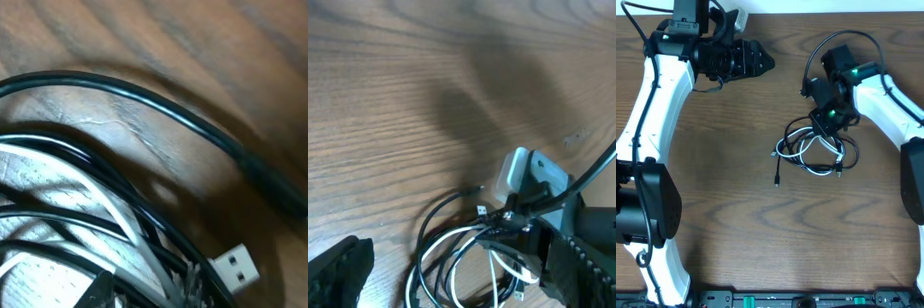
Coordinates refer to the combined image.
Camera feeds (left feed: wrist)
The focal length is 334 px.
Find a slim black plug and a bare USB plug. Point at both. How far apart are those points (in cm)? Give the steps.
Slim black plug: pixel (283, 200), depth ~ 10.1 cm
Bare USB plug: pixel (237, 268), depth ~ 10.4 cm
Gap across the image ~ 2.5 cm
Depth gap = 10.4 - 10.1 = 0.3 cm
Straight-line distance = sqrt(gap across the image**2 + depth gap**2) = sqrt(2.5**2 + 0.3**2) = 2.5 cm
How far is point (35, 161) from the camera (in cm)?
12.1
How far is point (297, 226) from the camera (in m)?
0.105
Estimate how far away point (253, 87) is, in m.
0.097
